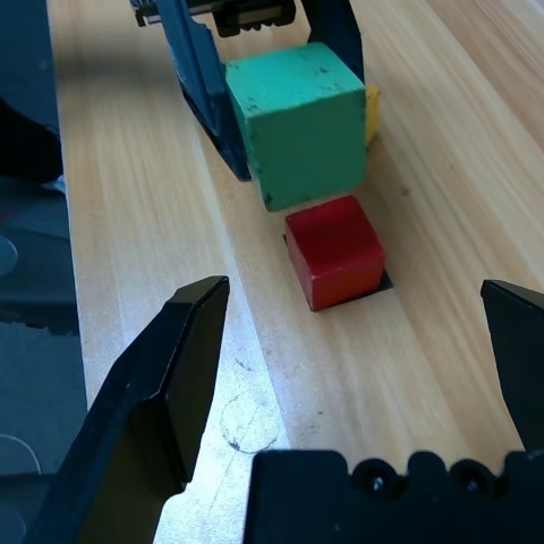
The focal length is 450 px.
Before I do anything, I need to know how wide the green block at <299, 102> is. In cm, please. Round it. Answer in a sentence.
A gripper closing on the green block at <299, 102> needs an opening of about 4 cm.

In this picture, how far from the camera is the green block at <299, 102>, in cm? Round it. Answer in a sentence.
Along the camera's viewing axis, the green block at <299, 102> is 14 cm out.

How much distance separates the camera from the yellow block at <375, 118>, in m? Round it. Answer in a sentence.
Along the camera's viewing axis, the yellow block at <375, 118> is 0.29 m out.

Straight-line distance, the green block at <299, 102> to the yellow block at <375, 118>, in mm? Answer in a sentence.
A straight line from the green block at <299, 102> to the yellow block at <375, 118> would be 160 mm long.

